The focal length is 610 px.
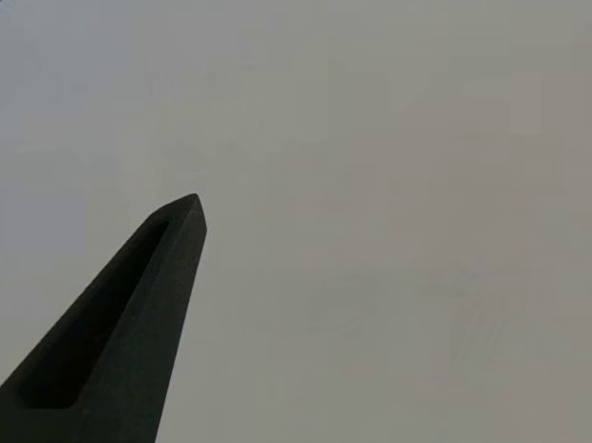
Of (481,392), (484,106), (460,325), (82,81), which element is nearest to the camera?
(481,392)

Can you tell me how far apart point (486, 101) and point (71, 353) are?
0.914ft

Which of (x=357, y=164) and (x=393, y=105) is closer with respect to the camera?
(x=357, y=164)

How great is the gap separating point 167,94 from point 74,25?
139mm

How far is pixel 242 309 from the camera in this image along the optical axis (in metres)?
0.23

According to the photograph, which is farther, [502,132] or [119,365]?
[502,132]

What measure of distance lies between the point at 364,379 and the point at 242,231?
9.2 cm

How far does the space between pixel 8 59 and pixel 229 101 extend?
0.17 metres

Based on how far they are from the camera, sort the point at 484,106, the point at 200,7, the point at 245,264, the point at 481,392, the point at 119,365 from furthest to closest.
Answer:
the point at 200,7, the point at 484,106, the point at 245,264, the point at 481,392, the point at 119,365

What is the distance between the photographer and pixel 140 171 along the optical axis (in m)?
0.31

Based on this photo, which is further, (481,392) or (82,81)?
(82,81)

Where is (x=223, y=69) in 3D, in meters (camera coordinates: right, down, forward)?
(-0.041, -0.091, 0.381)

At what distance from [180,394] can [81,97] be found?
225 mm

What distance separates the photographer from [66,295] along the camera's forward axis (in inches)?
9.88

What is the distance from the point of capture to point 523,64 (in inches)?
13.59

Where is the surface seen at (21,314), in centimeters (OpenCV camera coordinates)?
(-10.1, 3.5, 24.6)

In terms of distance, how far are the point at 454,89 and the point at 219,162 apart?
0.13 metres

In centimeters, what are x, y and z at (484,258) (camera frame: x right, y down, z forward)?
(7.4, 1.5, 23.3)

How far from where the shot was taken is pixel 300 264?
0.24 meters

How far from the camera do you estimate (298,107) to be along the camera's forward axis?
337 mm

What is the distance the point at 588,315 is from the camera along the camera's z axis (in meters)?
0.20

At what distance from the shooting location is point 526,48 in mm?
359

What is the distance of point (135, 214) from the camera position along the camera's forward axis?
28.3 centimetres
